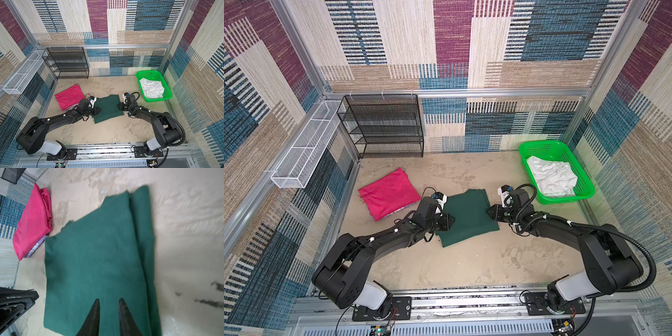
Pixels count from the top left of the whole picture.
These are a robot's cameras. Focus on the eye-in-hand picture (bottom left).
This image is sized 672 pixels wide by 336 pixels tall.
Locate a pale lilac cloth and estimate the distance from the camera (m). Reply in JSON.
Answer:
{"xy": [37, 246], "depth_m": 0.363}

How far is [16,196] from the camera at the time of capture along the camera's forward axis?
20.83 inches

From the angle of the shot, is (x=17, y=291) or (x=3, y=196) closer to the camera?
(x=17, y=291)

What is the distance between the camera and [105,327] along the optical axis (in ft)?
0.481

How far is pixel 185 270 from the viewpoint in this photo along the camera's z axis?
0.371ft

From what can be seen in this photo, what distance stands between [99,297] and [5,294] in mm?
160

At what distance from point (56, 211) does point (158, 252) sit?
35.5 centimetres

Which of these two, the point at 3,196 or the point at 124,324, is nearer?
the point at 124,324

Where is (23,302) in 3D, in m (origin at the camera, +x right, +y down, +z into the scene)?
(-0.152, 0.080, 0.157)

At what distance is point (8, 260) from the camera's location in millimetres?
518

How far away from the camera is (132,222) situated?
0.455 ft

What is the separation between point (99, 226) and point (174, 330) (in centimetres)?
17.1

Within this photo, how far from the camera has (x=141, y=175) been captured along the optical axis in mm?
162

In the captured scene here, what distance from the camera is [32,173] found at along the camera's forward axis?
1.784 ft

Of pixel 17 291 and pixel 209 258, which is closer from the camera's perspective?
pixel 209 258

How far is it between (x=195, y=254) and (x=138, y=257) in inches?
2.47

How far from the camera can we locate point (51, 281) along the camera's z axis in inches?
9.15

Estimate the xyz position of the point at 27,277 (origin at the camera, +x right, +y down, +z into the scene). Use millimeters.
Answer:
(-368, 104, 399)
